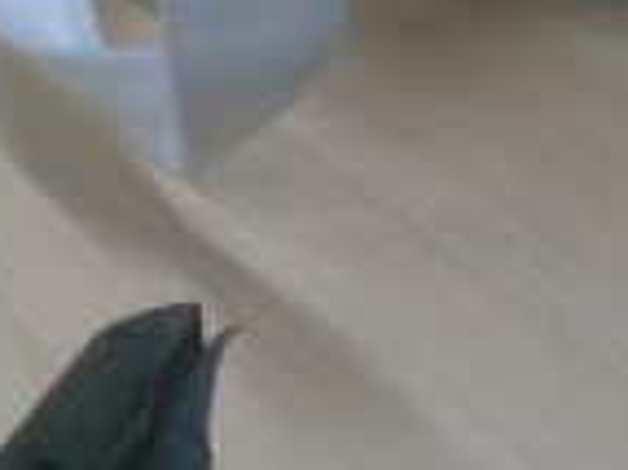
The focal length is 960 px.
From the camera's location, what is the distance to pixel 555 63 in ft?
0.63

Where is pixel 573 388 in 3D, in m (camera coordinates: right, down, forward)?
(0.042, 0.025, 0.151)

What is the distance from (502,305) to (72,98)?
9.8cm

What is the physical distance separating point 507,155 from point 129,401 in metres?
0.12

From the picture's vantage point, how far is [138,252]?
0.17 meters

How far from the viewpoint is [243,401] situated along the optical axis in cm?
15.4

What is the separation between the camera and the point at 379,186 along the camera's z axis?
0.585ft

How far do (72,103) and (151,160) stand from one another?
2.4 cm

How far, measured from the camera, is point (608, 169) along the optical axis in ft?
0.57

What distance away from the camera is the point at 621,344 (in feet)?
0.51

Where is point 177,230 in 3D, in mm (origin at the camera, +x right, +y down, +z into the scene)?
(-25, 0, 178)

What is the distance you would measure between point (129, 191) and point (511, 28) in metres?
0.08

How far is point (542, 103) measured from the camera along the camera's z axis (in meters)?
0.19

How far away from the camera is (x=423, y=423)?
0.15 m

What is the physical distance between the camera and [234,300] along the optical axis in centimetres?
16.7

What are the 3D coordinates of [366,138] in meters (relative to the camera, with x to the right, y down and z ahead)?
(0.010, -0.018, 0.185)
